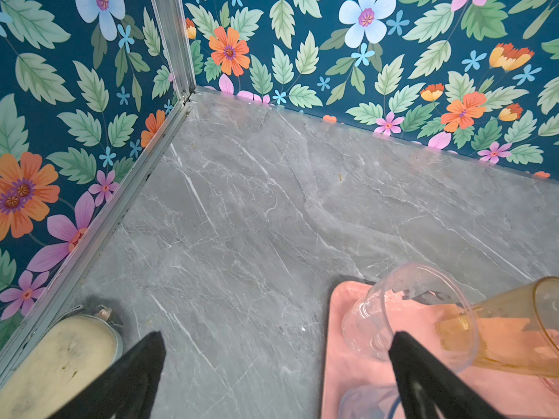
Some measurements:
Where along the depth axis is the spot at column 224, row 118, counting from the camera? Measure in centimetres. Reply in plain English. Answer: Somewhere near 49.4 centimetres.
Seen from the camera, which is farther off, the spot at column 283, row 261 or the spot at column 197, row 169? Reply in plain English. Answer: It would be the spot at column 197, row 169.
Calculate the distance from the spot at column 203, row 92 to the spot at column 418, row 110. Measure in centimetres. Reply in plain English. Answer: Close to 47.0 centimetres.
